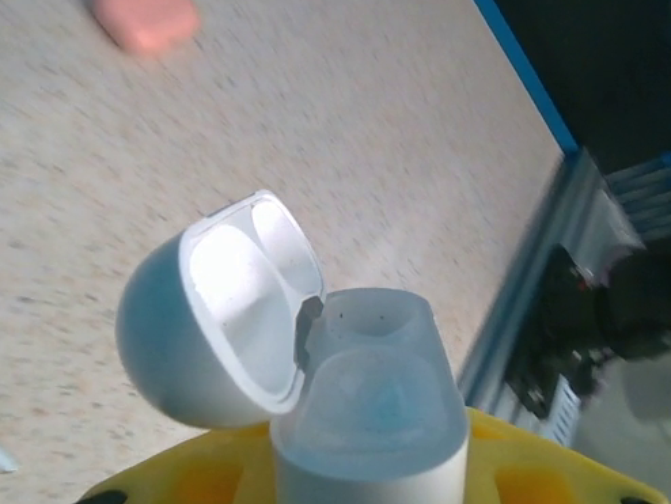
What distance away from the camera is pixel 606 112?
680mm

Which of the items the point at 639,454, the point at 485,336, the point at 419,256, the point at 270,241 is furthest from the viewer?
the point at 639,454

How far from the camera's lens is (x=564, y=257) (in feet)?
1.927

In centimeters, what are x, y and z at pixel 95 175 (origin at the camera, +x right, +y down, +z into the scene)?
(-12.8, -4.1, 28.9)

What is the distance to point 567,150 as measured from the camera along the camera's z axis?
0.710 m

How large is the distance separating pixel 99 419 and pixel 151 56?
211 millimetres

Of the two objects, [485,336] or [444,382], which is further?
[485,336]

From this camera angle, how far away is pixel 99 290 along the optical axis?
277 mm

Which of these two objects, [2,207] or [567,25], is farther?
[567,25]

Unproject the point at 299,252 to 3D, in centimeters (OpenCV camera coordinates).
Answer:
(-0.6, 0.0, 9.0)

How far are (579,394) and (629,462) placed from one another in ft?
0.413

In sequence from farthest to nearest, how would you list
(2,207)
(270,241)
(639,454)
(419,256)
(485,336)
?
(639,454)
(485,336)
(419,256)
(2,207)
(270,241)

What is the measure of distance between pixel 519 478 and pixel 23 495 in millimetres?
246

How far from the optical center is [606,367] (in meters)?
0.606

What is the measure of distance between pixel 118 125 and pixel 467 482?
0.970ft

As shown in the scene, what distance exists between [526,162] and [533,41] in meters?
0.192

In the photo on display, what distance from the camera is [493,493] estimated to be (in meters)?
0.060

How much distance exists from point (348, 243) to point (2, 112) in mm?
225

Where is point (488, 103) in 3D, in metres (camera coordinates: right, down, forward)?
(0.171, -0.165, 0.577)

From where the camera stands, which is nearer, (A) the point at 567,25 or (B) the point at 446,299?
(B) the point at 446,299

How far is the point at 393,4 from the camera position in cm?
50.6

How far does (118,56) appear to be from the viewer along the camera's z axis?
12.34 inches

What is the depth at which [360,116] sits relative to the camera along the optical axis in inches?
17.17
